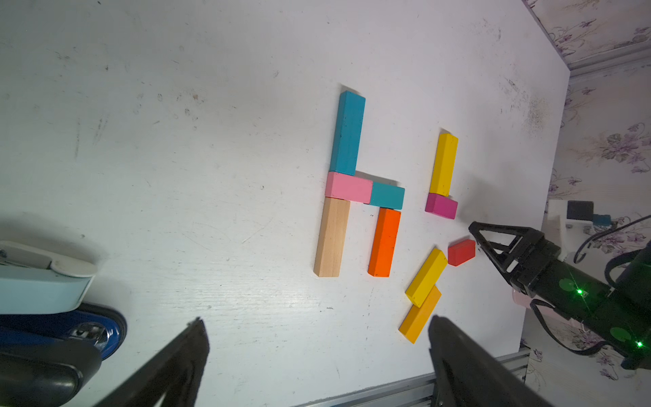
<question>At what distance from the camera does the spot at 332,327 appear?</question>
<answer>0.302 m</answer>
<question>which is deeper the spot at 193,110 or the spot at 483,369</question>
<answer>the spot at 193,110</answer>
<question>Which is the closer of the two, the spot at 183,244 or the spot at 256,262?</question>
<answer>the spot at 183,244</answer>
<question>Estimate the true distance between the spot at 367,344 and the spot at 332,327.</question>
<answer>0.074 m</answer>
